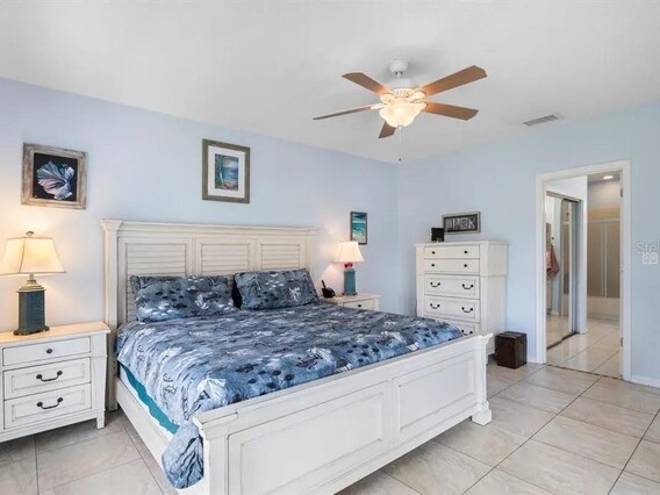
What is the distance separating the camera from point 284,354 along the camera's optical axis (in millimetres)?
1875

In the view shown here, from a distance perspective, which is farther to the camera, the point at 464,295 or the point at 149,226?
the point at 464,295

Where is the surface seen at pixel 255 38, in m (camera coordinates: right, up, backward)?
(-0.46, 1.27, -2.29)

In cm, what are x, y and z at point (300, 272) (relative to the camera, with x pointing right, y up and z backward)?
(-31, -26, -386)

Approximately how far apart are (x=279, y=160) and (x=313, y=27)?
214cm

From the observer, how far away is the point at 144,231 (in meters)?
3.22

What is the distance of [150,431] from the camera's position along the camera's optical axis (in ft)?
7.06

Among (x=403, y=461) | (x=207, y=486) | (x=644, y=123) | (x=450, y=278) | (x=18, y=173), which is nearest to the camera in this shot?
(x=207, y=486)

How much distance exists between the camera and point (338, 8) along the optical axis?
6.60ft

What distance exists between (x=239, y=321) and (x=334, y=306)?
1021mm

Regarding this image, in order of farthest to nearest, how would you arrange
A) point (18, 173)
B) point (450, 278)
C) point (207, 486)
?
point (450, 278) > point (18, 173) > point (207, 486)

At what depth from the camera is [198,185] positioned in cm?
365

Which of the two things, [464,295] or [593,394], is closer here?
[593,394]

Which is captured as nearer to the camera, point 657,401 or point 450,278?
point 657,401

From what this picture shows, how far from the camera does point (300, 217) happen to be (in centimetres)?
442

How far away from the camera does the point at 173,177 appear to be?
351cm

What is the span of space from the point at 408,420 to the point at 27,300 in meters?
2.63

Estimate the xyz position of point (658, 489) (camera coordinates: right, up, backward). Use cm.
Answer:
(170, -125, -192)

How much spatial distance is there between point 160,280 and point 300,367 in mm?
1780

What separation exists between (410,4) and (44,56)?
234 cm

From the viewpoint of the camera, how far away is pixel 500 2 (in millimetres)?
1969

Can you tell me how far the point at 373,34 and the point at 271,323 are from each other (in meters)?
2.03

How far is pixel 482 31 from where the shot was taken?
2.22 meters
